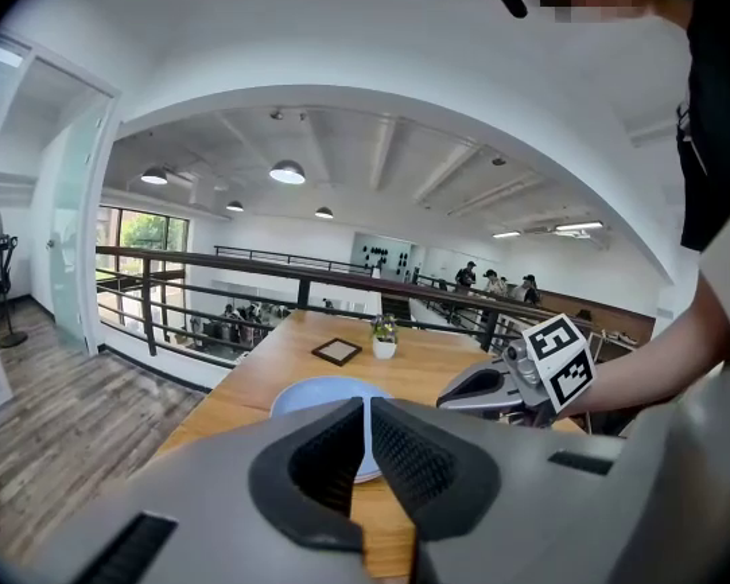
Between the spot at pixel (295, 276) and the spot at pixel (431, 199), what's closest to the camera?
The spot at pixel (295, 276).
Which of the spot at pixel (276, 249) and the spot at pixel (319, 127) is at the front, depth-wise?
The spot at pixel (319, 127).
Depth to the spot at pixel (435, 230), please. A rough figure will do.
Roughly 5.7 metres.
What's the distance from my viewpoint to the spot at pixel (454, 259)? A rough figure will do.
Roughly 5.8 metres.
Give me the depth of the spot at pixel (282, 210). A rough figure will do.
Roughly 5.4 metres.
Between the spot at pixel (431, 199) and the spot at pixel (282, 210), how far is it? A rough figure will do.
Roughly 4.3 metres.
